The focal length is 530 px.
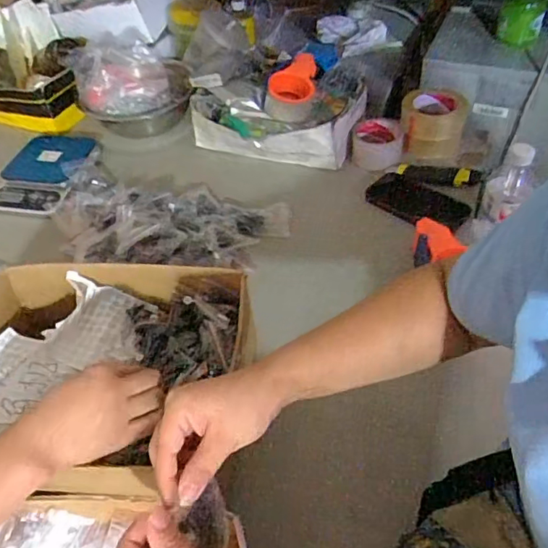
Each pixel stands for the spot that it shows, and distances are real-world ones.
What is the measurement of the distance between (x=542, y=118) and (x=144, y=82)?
83.8 centimetres

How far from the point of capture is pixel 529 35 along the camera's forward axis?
115.9 cm

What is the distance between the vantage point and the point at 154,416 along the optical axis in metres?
0.499

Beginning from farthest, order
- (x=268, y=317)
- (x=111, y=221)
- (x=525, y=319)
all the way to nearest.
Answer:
(x=111, y=221) > (x=268, y=317) > (x=525, y=319)

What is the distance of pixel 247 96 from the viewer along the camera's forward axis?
97.4 cm

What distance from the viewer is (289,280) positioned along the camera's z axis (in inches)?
31.89

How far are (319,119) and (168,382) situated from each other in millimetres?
550

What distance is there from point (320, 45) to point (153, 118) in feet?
1.715

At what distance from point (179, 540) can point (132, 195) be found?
66.9 cm

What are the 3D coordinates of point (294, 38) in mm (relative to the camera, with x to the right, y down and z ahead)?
(55, -639, 1416)

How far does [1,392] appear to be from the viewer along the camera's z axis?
0.577 m

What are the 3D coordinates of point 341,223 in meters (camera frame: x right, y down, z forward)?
(0.118, -0.089, 0.920)

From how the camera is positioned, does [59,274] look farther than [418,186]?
No

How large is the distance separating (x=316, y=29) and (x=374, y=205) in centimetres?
74.7

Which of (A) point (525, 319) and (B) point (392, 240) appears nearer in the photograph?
(A) point (525, 319)

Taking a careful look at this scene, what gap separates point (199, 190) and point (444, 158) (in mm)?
465

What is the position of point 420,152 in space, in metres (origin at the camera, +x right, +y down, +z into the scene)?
(0.275, -0.229, 0.985)

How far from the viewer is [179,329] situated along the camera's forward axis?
2.115 feet

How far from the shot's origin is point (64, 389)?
0.465m

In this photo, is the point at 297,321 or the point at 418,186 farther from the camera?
the point at 418,186

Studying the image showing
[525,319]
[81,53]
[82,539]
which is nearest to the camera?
[525,319]

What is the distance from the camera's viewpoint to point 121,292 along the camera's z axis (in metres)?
0.687

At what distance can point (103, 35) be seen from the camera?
1268 mm
